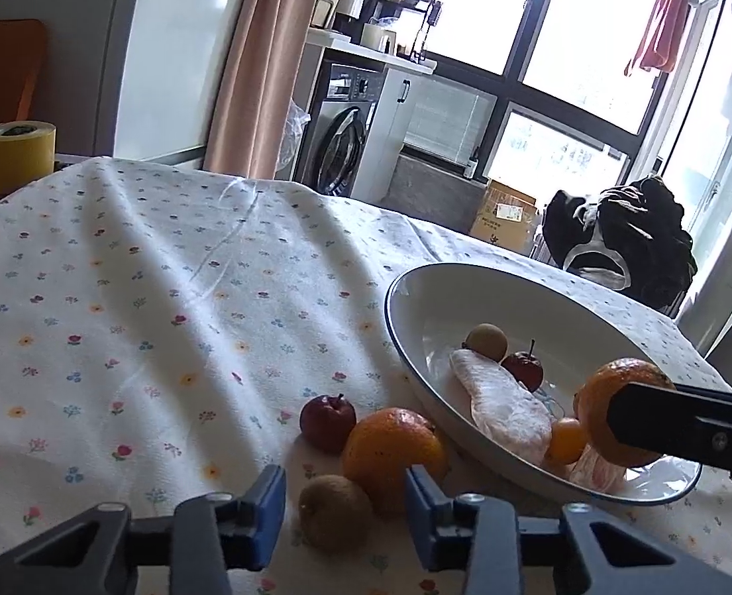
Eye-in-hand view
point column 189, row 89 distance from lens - 96 centimeters
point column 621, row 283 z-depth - 113 centimeters
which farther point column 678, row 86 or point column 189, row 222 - Point column 678, row 86
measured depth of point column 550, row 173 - 266 centimeters
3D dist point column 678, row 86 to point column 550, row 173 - 95 centimeters
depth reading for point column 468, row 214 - 272 centimeters
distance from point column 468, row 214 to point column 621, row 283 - 165 centimeters
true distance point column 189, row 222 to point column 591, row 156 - 270 centimeters
